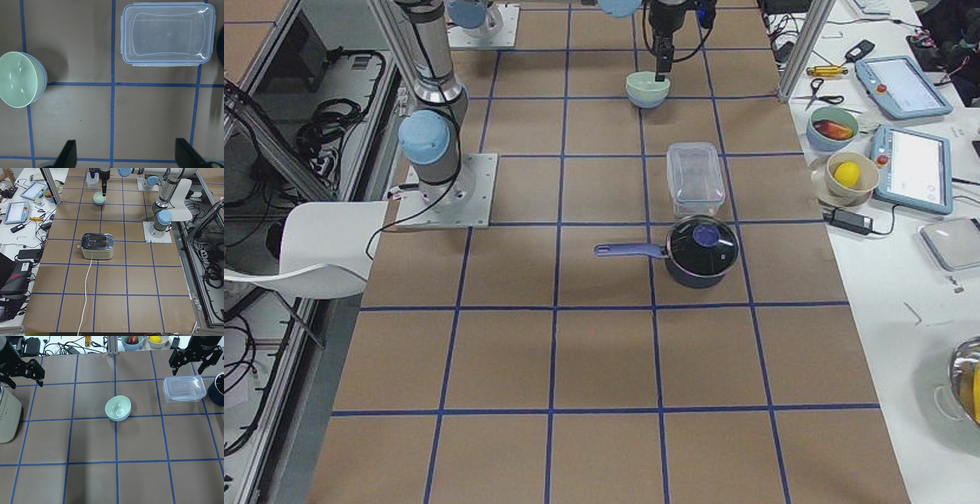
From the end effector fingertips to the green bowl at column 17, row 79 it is 40.0 cm.
